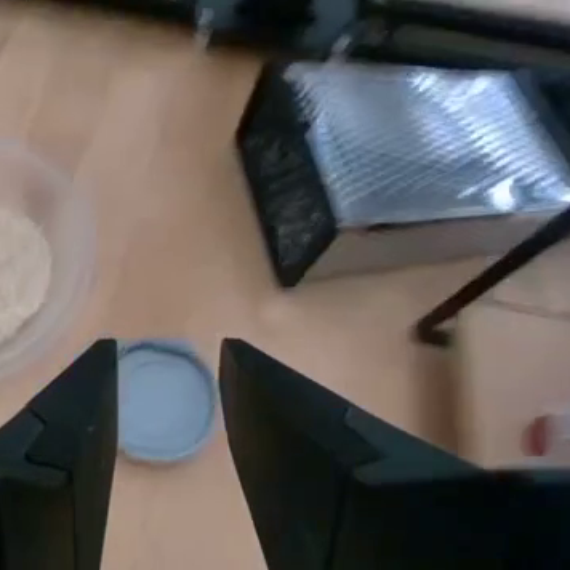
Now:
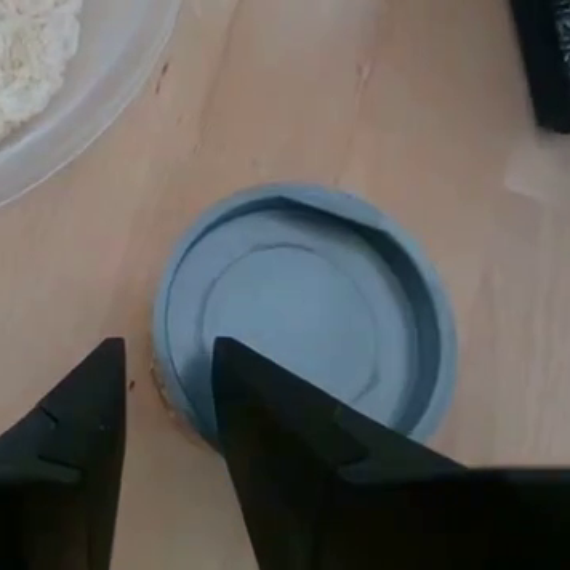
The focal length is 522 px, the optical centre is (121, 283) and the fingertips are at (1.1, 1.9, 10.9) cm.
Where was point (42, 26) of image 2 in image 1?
[34, 273]
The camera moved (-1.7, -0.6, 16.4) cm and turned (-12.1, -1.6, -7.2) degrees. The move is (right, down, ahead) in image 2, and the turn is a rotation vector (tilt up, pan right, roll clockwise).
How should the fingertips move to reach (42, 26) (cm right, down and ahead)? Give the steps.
Match in image 1: (34, 273)
Lens distortion: small
Corrected for the turn = (34, 273) rotated by (12.1, 1.6, 7.2) degrees = (56, 151)
Shift in y = 151 - 26 = 125 px
Pixels from centre = 151 - 283 = -132 px
Depth = (focal length · move down - pixels from centre · move ahead) / shift = (522 · (-0.6) - (-132) · 16.4) / 125 = (-313.2 - (-2164.8)) / 125 = 1851.6 / 125 = 14.8 cm
Right of the camera = (x - centre x) · depth / focal length = (42 - 121) · 14.8 / 522 = -2.2 cm
Down from the camera = (y - centre y) · depth / focal length = (26 - 283) · 14.8 / 522 = -7.3 cm
From the fingertips = (right, down, depth) - fingertips = (-2.2, -7.3, 14.8) - (1.1, 1.9, 10.9) = (-3.3, -9.2, 3.9) cm
If I closed now, would that point be between the fingertips? no
